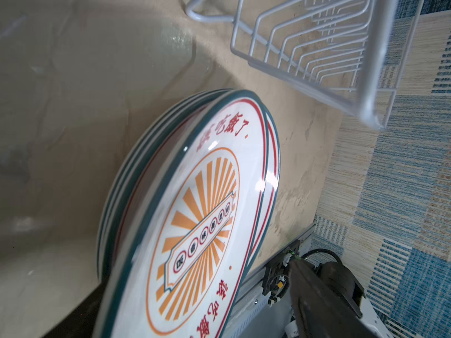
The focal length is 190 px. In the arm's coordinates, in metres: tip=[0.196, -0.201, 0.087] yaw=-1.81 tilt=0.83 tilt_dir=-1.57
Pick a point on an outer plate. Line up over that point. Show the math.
Outer plate: at (144, 291)
Spot straight below the gripper: (180, 247)
Gap right in the picture ≈ -0.028 m
Gap up in the picture ≈ 0.000 m
Picture right, in the arm's axes = (cos(yaw), sin(yaw)) = (cos(-1.81), sin(-1.81)) = (-0.237, -0.972)
Picture up, in the arm's axes = (-sin(yaw), cos(yaw)) = (0.972, -0.237)
Move = gap right × picture right + gap up × picture up = -0.028 × (-0.237, -0.972) + 0.000 × (0.972, -0.237) = (0.007, 0.027) m
Goal = tip + move = (0.196, -0.201) + (0.007, 0.027) = (0.203, -0.174) m
Distance to move = √(0.007² + 0.027²) = 0.028 m
Lined up to begin with (within 0.02 m)? 0.028 ≥ 0.02, so no
